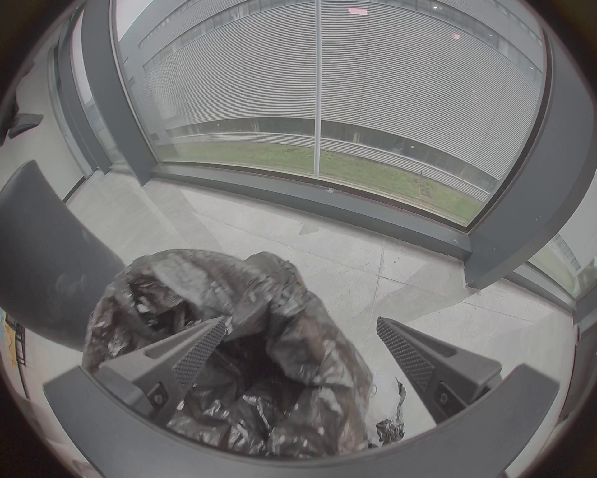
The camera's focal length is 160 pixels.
The picture puts point (359, 188) at a depth of 41.6 cm.
The picture puts point (338, 117) at a depth of 30.3 cm.
The picture puts point (373, 367) at a depth of 23.8 cm.
The picture puts point (350, 285) at a depth of 33.1 cm.
The picture puts point (261, 213) at a depth of 45.7 cm.
The picture puts point (236, 171) at a depth of 51.7 cm.
